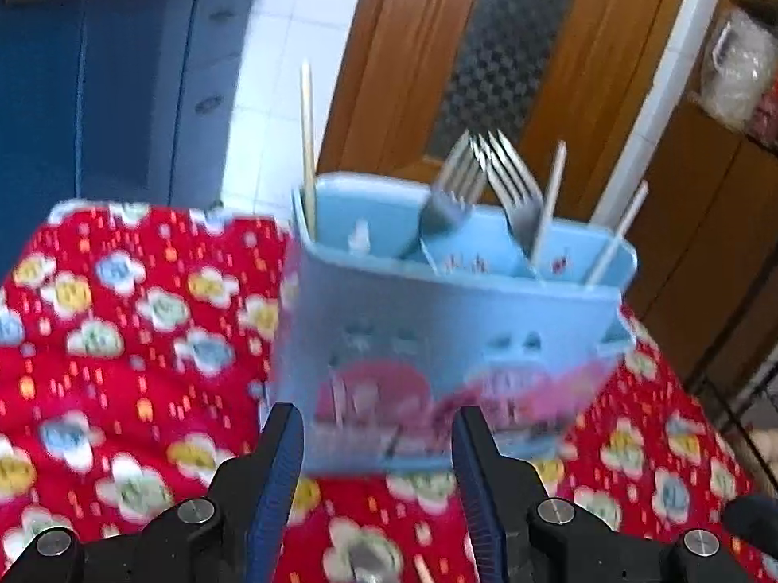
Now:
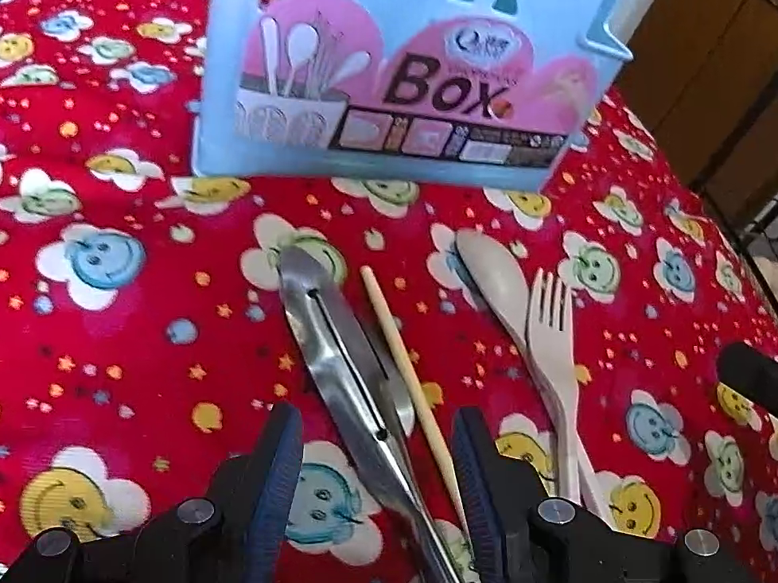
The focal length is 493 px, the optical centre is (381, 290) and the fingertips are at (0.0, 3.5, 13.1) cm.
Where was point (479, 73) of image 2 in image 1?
[508, 400]
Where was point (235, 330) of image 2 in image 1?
out of view
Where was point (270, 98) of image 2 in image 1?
[337, 428]
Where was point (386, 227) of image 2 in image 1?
[431, 519]
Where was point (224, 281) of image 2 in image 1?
[311, 578]
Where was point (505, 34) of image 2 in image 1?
[530, 372]
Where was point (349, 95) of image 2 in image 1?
[401, 423]
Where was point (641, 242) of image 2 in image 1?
[641, 481]
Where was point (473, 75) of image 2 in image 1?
[503, 402]
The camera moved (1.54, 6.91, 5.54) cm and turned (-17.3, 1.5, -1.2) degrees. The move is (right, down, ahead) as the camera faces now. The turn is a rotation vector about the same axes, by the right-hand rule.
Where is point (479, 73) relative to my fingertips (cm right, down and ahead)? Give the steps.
Same point in image 1: (508, 400)
Lens distortion: too large to triangulate
Depth by eye ≈ 18.2 cm
Right of the camera ≈ 3.9 cm
Down from the camera ≈ -8.7 cm
From the fingertips = (right, down, depth) - fingertips = (3.9, -8.7, 18.2) - (0.0, 3.5, 13.1) = (3.9, -12.2, 5.1) cm
Between the fingers? no
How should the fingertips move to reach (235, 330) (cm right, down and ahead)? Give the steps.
Same point in image 1: out of view, so can't triangulate
Depth by eye ≈ 16.1 cm
Right of the camera = (x - centre x) × depth / focal length = (235 - 381) × 16.1 / 493 = -4.8 cm
Down from the camera = (y - centre y) × depth / focal length = (330 - 290) × 16.1 / 493 = 1.3 cm
From the fingertips = (right, down, depth) - fingertips = (-4.8, 1.3, 16.1) - (0.0, 3.5, 13.1) = (-4.8, -2.2, 3.0) cm
Between the fingers? no
